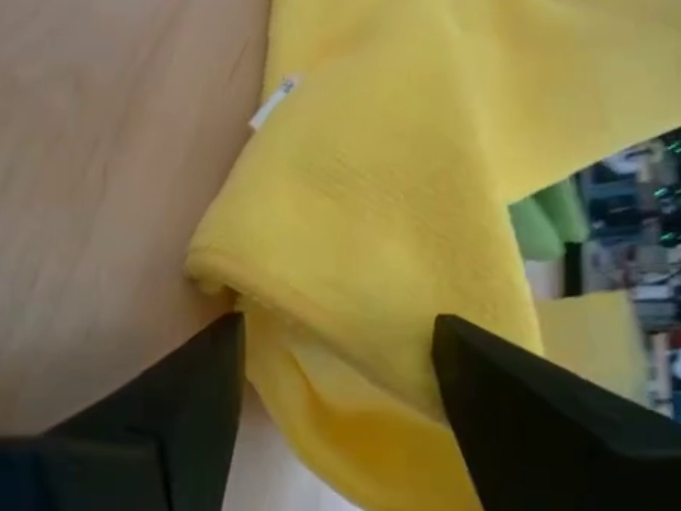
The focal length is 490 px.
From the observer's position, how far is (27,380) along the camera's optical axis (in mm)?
72

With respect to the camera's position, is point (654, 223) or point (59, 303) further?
point (654, 223)

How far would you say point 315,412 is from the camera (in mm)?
120

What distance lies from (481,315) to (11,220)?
0.320ft

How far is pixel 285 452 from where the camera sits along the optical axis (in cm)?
12.8

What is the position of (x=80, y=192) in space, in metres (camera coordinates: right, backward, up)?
(-0.045, -0.081, 0.011)

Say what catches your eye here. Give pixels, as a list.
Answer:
- yellow folds (375, 246)

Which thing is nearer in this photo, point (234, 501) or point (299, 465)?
point (234, 501)

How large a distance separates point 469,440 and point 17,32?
10.4 centimetres

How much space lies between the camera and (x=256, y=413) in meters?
0.122

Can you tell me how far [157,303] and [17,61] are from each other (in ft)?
0.163

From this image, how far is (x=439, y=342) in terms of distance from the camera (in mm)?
105

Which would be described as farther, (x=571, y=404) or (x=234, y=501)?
(x=234, y=501)

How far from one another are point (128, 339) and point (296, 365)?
0.044m

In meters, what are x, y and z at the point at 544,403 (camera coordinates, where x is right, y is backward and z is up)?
(0.028, -0.072, -0.021)

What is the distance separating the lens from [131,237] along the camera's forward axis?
89 mm

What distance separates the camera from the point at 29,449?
0.116ft

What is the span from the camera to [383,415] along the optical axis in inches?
4.70
